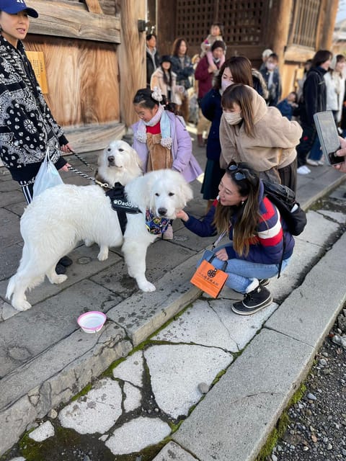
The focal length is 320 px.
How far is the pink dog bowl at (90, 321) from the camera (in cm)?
263.1
